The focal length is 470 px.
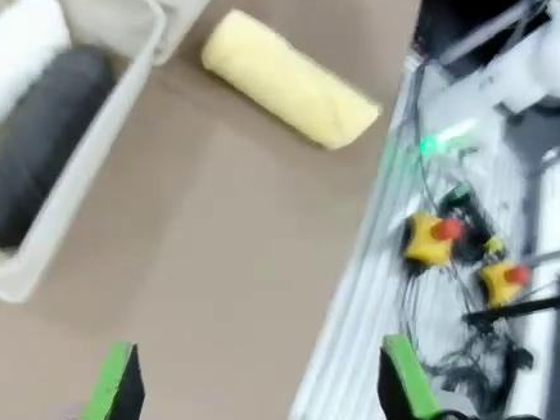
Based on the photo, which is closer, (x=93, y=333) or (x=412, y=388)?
(x=412, y=388)

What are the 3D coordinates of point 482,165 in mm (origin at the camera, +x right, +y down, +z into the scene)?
(446, -101, 959)

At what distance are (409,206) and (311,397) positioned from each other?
40.5cm

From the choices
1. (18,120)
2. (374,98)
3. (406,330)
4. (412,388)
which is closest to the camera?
(412,388)

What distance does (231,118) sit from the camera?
554 mm

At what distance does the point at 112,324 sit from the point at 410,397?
37.9cm

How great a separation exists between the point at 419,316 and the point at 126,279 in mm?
561

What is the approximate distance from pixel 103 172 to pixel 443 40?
2226 mm

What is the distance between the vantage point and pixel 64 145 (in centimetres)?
37.5

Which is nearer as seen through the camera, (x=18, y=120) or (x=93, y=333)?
(x=18, y=120)

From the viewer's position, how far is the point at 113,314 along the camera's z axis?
429 mm

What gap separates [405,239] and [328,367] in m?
0.284

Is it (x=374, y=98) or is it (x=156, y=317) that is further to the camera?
(x=374, y=98)

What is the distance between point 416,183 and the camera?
0.896 meters

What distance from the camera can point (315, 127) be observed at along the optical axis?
0.561 meters

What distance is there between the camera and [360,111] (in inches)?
22.02

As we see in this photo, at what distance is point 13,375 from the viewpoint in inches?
14.34

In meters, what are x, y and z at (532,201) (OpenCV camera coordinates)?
(0.660, -0.028, 1.094)

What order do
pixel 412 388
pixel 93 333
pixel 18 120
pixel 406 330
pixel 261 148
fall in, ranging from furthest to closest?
pixel 406 330 → pixel 261 148 → pixel 93 333 → pixel 18 120 → pixel 412 388

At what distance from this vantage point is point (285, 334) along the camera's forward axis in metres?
0.515

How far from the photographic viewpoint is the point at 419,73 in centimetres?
98.3

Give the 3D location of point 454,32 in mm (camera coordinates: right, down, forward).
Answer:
(959, -970, 2306)

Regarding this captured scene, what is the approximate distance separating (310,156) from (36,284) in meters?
0.363
